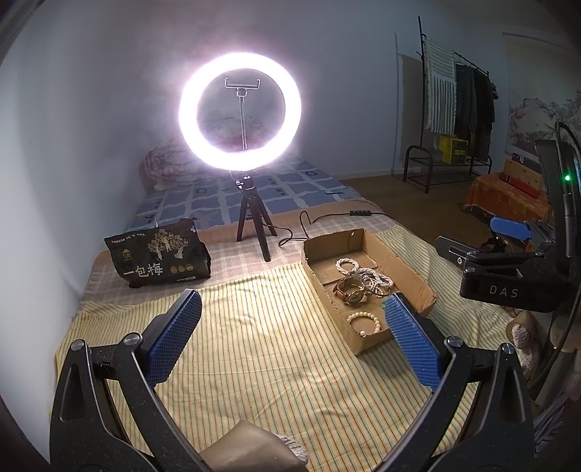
Depth comparison of the small tripod at (247, 190) and the shallow cardboard box at (399, 273): the farther is the small tripod.
Taking depth into account, the small tripod at (247, 190) and the shallow cardboard box at (399, 273) are 0.379 m apart.
A string stretched from the brown watch at (349, 290) to the black printed bag at (159, 254) would measure 0.412 m.
Of the black printed bag at (159, 254) and the spot at (329, 401), the one in front from the camera's view is the spot at (329, 401).
Along the viewing axis, the brown watch at (349, 290) lies beyond the spot at (404, 390) by 0.191 m.
